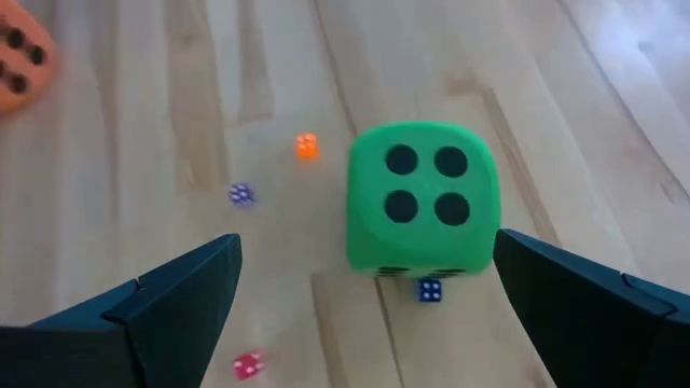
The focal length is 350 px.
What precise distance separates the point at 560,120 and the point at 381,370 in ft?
0.754

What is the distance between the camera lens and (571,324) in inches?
3.03

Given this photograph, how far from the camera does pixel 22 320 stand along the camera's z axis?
9.50 inches

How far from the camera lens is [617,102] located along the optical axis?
0.275 metres

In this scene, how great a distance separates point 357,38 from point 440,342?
0.828ft

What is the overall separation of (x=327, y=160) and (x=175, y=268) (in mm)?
198

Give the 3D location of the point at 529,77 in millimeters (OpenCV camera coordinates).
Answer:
(154, -96, 287)

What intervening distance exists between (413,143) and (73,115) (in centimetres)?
29.1

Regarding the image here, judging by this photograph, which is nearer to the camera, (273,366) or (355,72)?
(273,366)

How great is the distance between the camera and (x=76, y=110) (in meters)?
0.297

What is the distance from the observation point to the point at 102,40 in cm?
32.2

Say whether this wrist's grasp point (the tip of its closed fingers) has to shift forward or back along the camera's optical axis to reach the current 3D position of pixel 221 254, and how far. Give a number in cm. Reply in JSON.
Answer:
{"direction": "back", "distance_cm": 1.8}

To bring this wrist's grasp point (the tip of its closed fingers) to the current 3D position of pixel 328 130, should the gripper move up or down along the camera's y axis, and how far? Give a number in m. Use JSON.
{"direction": "up", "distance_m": 0.068}

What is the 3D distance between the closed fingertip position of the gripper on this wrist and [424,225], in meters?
0.067

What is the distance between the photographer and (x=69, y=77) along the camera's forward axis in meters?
0.310

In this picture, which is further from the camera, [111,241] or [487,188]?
[111,241]

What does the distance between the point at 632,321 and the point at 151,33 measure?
1.266 ft

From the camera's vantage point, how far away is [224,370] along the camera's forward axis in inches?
8.86

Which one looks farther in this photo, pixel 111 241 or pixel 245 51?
pixel 245 51

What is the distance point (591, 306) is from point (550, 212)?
0.202m

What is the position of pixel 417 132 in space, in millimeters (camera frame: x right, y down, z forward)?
(40, -33, 188)

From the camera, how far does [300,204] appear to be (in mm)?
260

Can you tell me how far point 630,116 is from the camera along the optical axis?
10.67 inches

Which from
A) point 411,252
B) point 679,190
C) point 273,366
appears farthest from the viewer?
point 679,190

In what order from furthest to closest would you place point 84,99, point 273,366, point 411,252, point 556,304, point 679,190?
1. point 84,99
2. point 679,190
3. point 273,366
4. point 411,252
5. point 556,304

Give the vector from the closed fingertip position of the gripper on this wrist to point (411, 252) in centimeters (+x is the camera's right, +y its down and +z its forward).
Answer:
(2.2, 1.0, 5.9)

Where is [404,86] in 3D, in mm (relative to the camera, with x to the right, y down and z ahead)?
(51, -88, 290)
